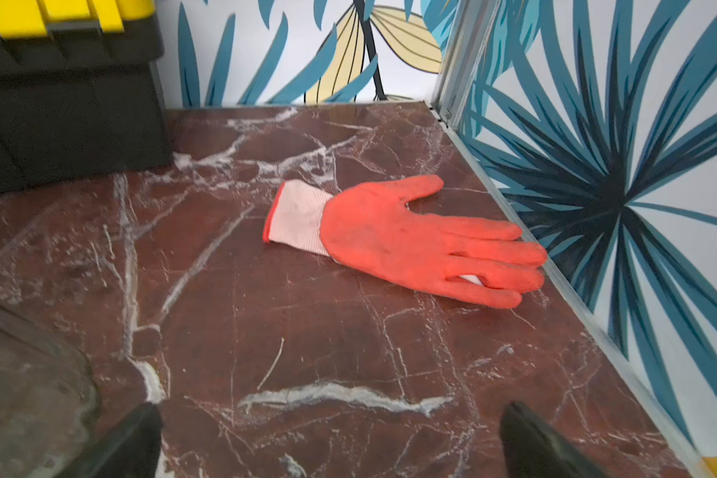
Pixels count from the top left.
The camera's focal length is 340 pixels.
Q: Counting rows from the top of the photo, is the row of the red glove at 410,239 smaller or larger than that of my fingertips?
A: Smaller.
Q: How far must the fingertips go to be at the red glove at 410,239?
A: Around 0.21 m.
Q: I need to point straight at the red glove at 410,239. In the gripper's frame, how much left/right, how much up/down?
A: 0.07 m to the right, 0.05 m down.
